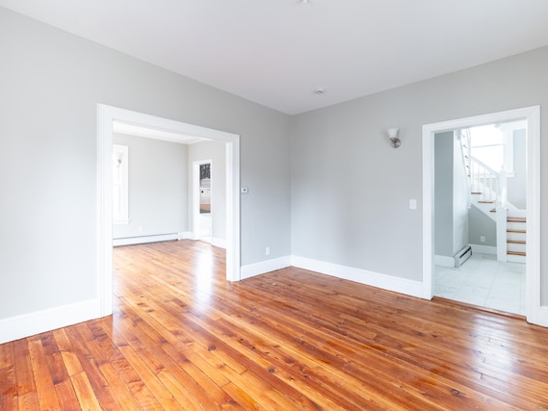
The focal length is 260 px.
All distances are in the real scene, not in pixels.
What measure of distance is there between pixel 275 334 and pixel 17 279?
89.9 inches

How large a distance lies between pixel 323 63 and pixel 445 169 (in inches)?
131

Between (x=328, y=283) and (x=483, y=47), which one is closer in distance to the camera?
(x=483, y=47)

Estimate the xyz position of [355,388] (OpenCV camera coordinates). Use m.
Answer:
(0.54, 1.20, 1.73)

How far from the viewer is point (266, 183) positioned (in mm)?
4390

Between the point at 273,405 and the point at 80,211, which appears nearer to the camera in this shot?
the point at 273,405

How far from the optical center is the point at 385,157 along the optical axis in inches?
143

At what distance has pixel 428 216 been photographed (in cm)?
324

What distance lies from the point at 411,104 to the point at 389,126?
36 cm

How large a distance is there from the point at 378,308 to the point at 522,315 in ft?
4.71

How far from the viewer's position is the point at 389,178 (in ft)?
11.8

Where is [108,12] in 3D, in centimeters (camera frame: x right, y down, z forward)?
(-136, -158, 220)

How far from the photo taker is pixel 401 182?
3491 mm

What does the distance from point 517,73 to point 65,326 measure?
16.8 feet

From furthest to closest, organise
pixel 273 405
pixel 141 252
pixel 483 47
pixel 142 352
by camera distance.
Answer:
pixel 141 252 → pixel 483 47 → pixel 142 352 → pixel 273 405

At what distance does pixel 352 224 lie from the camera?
4.00 m

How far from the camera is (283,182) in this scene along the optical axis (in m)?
4.68

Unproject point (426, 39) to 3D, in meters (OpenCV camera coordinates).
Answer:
(1.41, -1.54, 2.44)

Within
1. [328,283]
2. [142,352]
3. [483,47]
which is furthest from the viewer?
[328,283]

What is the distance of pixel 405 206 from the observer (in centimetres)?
345

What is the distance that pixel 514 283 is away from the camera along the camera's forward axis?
375 cm

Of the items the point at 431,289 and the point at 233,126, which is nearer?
the point at 431,289

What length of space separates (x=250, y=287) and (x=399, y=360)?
211 cm
